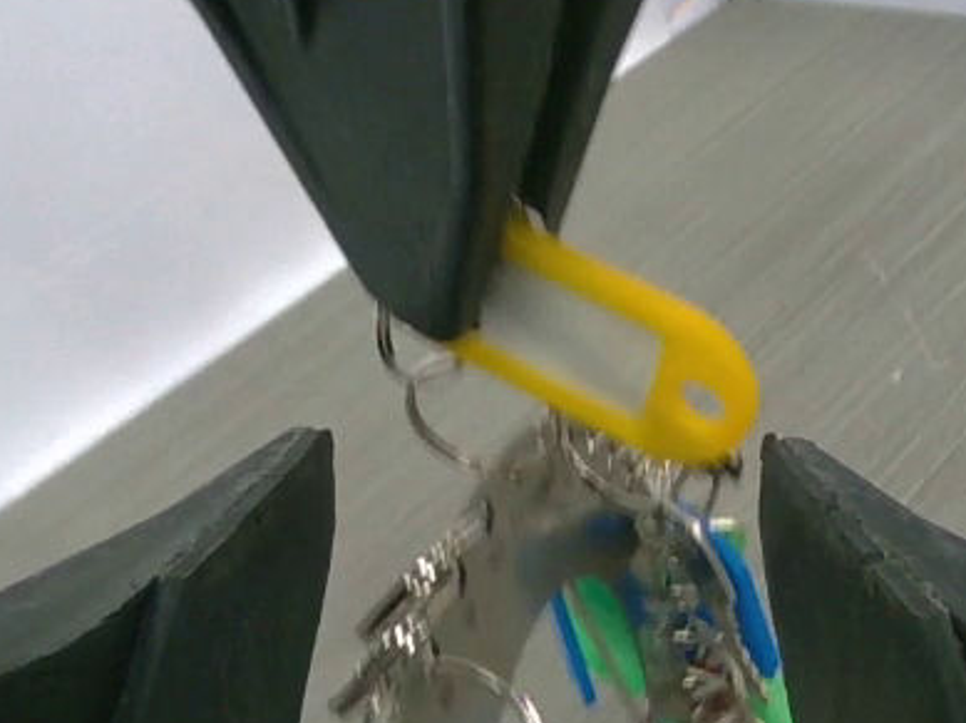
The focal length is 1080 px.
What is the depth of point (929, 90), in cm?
62.7
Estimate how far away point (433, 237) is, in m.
0.106
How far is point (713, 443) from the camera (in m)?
0.114
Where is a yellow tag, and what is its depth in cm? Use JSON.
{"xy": [584, 334], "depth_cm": 11.4}
